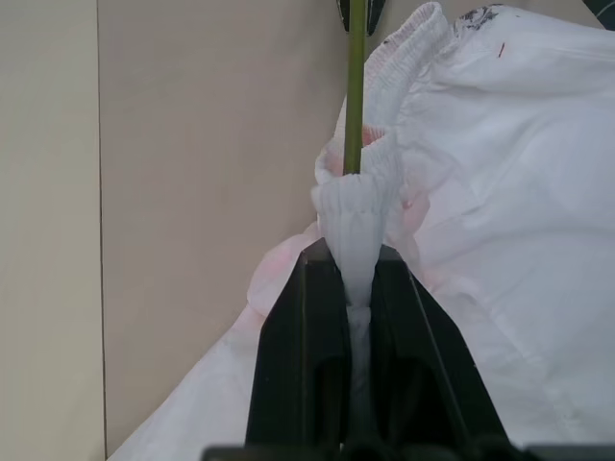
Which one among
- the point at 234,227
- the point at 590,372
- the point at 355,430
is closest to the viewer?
the point at 355,430

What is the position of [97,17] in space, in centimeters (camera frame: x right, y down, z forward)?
(-20.4, -21.0, 36.6)

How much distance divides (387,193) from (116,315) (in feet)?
0.732

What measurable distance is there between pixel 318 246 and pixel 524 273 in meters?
0.156

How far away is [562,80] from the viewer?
8.22 inches

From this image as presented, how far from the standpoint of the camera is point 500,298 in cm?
18.8

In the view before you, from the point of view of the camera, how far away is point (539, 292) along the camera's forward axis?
0.604 feet

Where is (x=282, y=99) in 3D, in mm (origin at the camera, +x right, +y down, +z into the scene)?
(-17, -94, 267)

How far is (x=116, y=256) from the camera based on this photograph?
0.845 feet

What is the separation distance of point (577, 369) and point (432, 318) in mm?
154

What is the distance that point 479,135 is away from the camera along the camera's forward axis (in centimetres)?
21.4

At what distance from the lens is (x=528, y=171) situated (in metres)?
0.204

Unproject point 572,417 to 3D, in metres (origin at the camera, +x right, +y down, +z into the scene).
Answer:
(0.119, 0.083, 0.166)

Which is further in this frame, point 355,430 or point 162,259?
point 162,259

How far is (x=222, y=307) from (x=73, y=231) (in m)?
0.139

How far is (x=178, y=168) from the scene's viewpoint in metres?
0.271

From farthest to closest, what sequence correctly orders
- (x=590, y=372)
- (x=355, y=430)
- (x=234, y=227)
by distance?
1. (x=234, y=227)
2. (x=590, y=372)
3. (x=355, y=430)

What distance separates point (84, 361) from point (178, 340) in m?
0.067

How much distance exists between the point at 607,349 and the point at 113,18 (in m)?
0.455

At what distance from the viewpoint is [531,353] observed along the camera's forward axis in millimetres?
176

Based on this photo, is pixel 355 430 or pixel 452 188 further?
pixel 452 188

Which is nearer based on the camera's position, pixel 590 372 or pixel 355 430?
pixel 355 430

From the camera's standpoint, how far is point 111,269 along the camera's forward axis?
25.5cm
